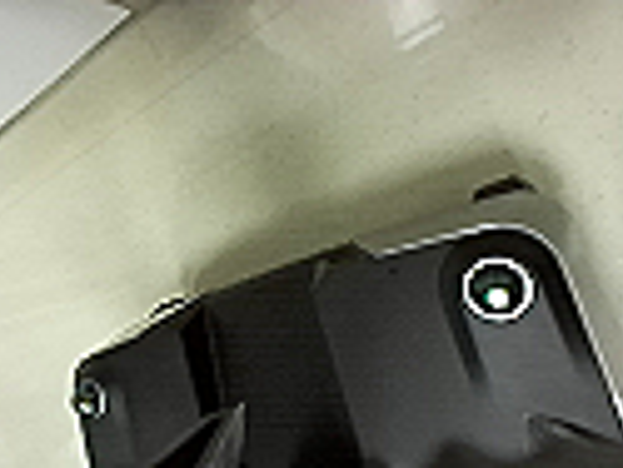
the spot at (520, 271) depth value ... 13.8 inches
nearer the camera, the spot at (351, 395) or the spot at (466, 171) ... The spot at (351, 395)
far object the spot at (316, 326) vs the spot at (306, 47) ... The spot at (306, 47)
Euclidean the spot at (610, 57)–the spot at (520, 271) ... 15.0 inches
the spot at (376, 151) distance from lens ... 27.5 inches
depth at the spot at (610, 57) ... 21.6 inches
